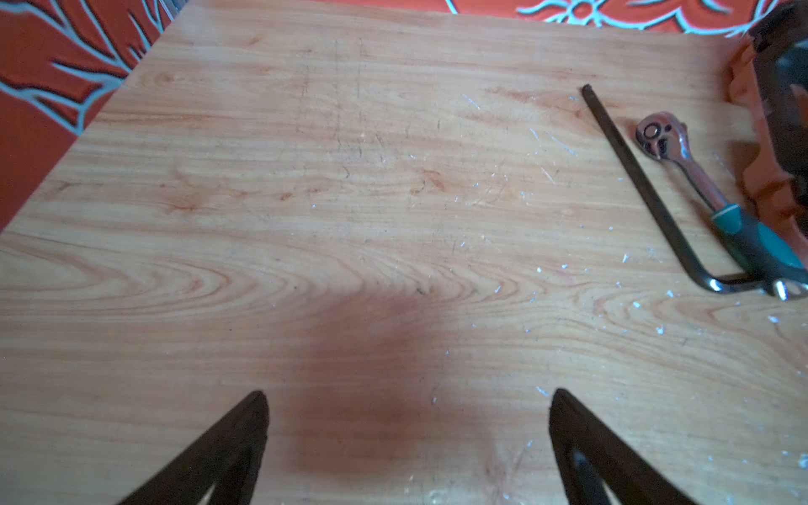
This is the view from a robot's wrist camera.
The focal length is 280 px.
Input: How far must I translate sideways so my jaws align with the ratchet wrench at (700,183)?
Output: Right: 22.0 centimeters.
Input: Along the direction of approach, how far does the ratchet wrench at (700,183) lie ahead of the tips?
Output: 14.6 centimeters.
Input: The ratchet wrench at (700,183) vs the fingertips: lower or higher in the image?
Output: Higher.
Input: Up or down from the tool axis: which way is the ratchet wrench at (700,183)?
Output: Up.
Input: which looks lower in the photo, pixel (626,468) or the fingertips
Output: Pixel (626,468).
